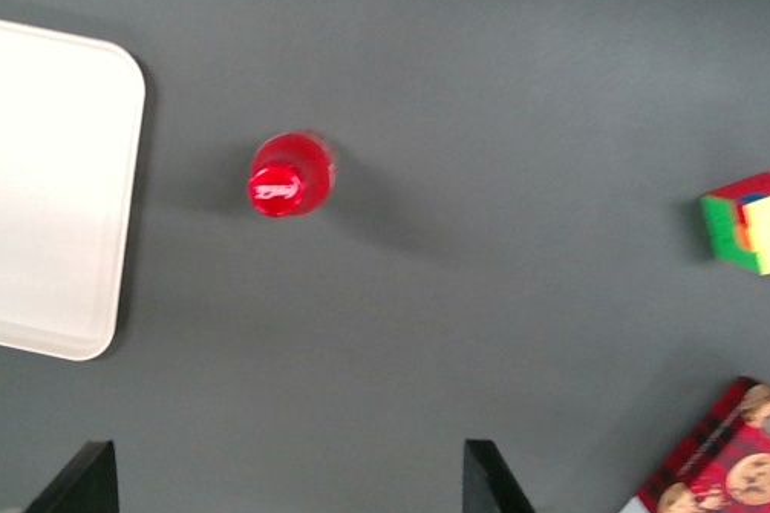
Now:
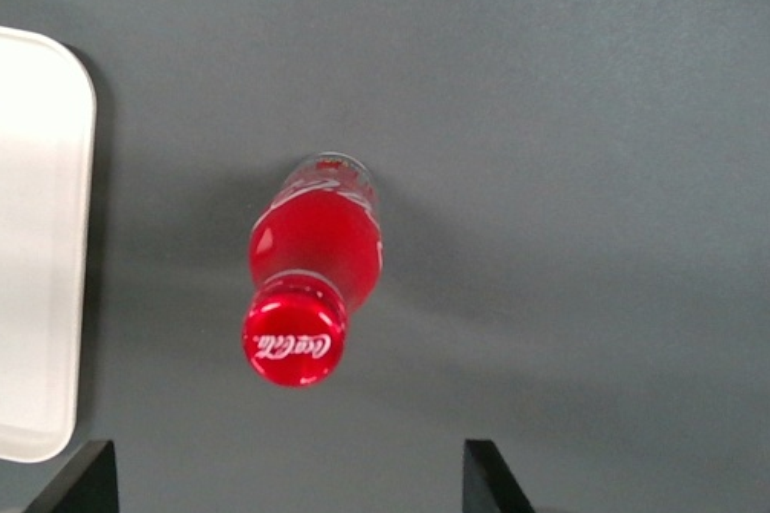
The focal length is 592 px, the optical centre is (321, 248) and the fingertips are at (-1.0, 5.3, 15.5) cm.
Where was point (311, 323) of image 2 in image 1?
[285, 179]
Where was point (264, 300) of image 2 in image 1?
[258, 169]
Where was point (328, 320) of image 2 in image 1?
[295, 178]
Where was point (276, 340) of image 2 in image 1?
[266, 188]
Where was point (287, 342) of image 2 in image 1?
[272, 188]
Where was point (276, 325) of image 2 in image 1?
[266, 179]
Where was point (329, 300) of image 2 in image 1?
[300, 172]
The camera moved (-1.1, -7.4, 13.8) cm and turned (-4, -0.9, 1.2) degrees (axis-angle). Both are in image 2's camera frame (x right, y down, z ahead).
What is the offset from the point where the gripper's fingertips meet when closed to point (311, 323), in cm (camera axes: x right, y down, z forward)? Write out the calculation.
In image 1: (285, 179)
Lens distortion: small
Without the rotation = (285, 179) rotated by (4, 0.9, -1.2) degrees = (292, 137)
Parallax in y = 137 − 323 = -186 px
Pixels from centre = 137 − 248 = -111 px
Depth = (focal length × move down − pixels from centre × move ahead) / parallax = (592 × (-7.4) − (-111) × 13.8) / (-186) = (-4380.8 − (-1531.8)) / (-186) = -2849 / (-186) = 15.3 cm
Right of the camera = (x − centre x) × depth / focal length = (311 − 321) × 15.3 / 592 = -0.3 cm
Down from the camera = (y − centre y) × depth / focal length = (323 − 248) × 15.3 / 592 = 1.9 cm
Offset = (right, down, depth) − fingertips = (-0.3, 1.9, 15.3) − (-1.0, 5.3, 15.5) = (0.7, -3.4, -0.2) cm
Is that point where the fingertips would close? no
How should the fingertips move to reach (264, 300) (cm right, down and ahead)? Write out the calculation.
In image 1: (258, 169)
Lens distortion: small
Without the rotation = (258, 169) rotated by (4, 0.9, -1.2) degrees = (265, 128)
Parallax in y = 128 − 300 = -172 px
Pixels from centre = 128 − 248 = -120 px
Depth = (focal length × move down − pixels from centre × move ahead) / parallax = (592 × (-7.4) − (-120) × 13.8) / (-172) = (-4380.8 − (-1656)) / (-172) = -2724.8 / (-172) = 15.8 cm
Right of the camera = (x − centre x) × depth / focal length = (264 − 321) × 15.8 / 592 = -1.5 cm
Down from the camera = (y − centre y) × depth / focal length = (300 − 248) × 15.8 / 592 = 1.4 cm
Offset = (right, down, depth) − fingertips = (-1.5, 1.4, 15.8) − (-1.0, 5.3, 15.5) = (-0.5, -3.9, 0.3) cm
Is that point where the fingertips would close? no
